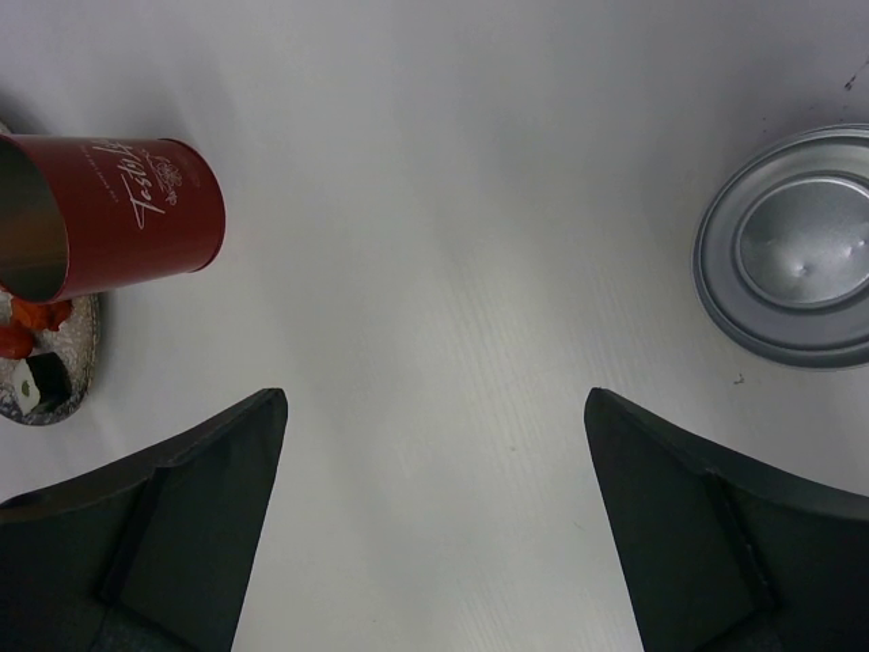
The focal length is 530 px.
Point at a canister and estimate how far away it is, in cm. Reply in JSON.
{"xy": [116, 218], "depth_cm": 26.9}
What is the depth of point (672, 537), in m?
0.095
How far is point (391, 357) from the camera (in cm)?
31.0
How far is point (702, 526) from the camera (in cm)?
8.4
